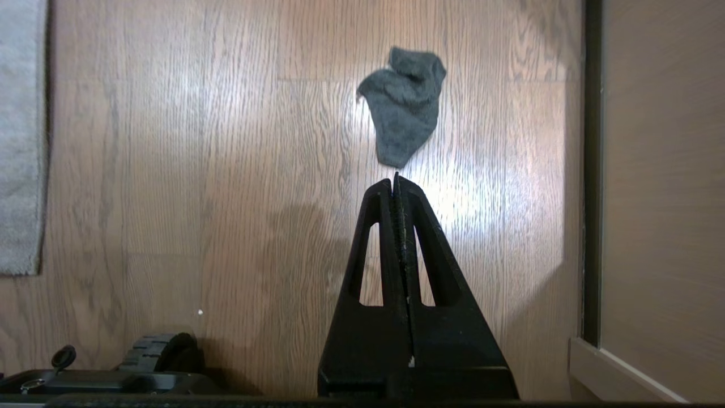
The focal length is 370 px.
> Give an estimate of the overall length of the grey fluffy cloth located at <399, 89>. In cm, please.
17.9
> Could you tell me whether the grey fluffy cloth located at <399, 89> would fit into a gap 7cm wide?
no
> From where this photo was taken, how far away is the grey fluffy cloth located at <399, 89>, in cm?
56.7
